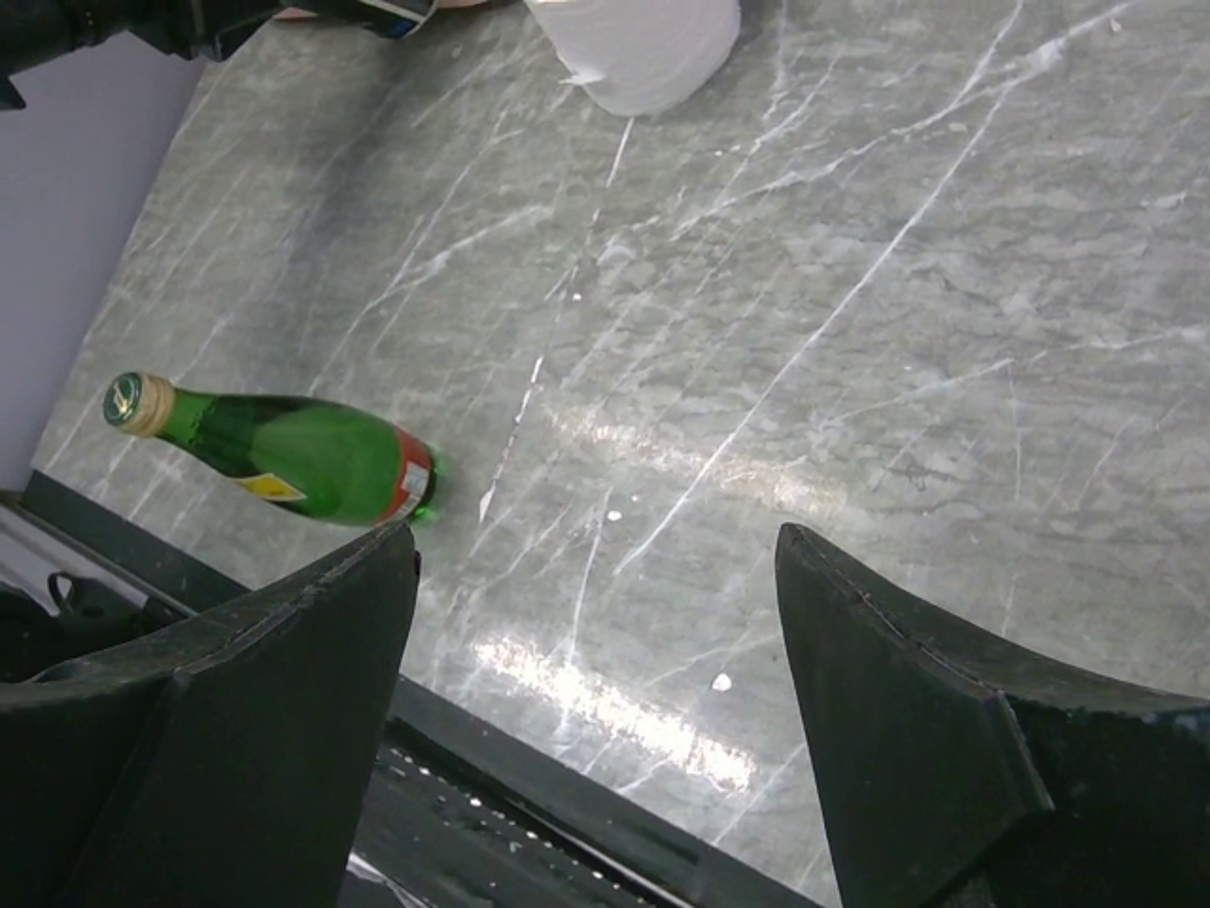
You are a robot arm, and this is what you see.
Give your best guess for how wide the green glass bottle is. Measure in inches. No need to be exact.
2
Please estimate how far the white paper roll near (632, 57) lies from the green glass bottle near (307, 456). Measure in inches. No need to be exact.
11
